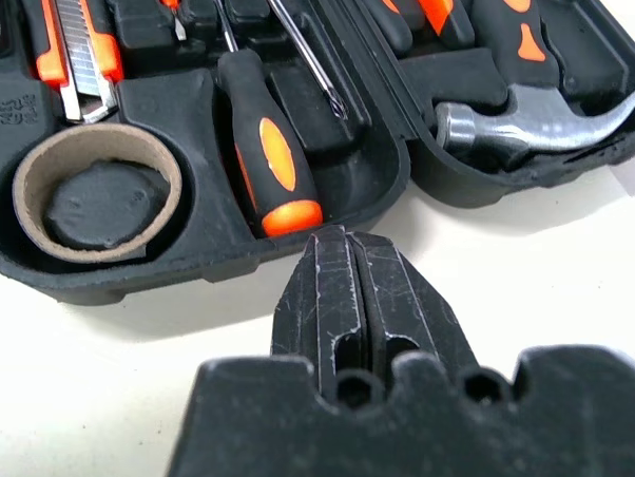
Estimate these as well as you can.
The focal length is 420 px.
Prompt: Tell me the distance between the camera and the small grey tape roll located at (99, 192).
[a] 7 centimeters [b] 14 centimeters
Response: b

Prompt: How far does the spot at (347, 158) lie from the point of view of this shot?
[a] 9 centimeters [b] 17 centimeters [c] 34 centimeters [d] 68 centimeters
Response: b

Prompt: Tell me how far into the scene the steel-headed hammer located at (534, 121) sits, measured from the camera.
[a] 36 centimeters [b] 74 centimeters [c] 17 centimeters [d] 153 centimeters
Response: c

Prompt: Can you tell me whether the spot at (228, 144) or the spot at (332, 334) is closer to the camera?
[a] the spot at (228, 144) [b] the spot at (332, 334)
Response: b

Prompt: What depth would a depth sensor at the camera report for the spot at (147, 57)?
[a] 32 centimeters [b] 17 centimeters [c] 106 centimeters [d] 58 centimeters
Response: b

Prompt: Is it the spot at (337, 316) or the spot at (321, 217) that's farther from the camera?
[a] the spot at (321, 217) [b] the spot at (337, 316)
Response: a

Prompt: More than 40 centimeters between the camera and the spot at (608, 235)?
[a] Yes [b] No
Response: b

